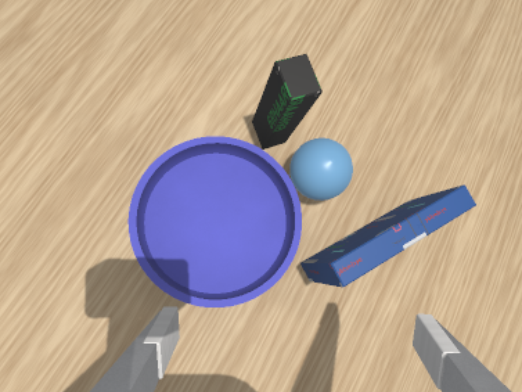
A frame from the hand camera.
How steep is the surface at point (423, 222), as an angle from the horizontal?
About 0°.
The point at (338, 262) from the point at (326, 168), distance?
About 0.060 m.
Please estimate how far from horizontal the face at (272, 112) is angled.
About 90°.
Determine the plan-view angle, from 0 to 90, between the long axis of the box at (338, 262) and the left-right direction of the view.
About 28°.
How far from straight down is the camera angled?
About 15°.
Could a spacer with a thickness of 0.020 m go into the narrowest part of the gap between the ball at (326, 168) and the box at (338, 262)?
Yes.
